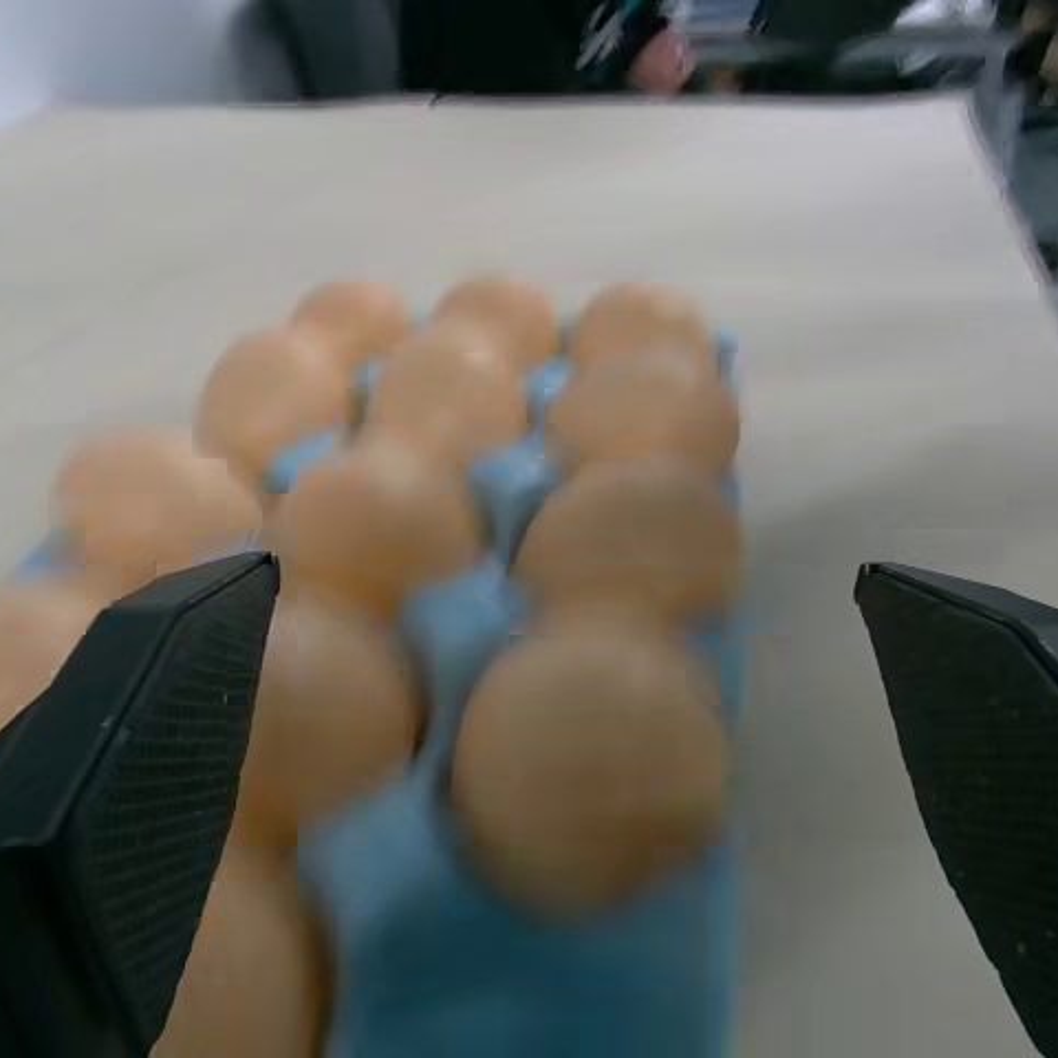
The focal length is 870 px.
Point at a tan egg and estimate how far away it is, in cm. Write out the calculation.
Position in the image: (589, 772)
Opposite edges: (452, 795), (723, 736)
Apparent size = √((723 − 452)² + (795 − 736)²) = 277 px
True size ≈ 3.8 cm
Depth = focal length × true size / apparent size = 870 × 3.8 / 277 = 11.9 cm
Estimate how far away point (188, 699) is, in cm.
7.5
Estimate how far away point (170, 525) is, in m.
0.18
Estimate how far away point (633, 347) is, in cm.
23.8
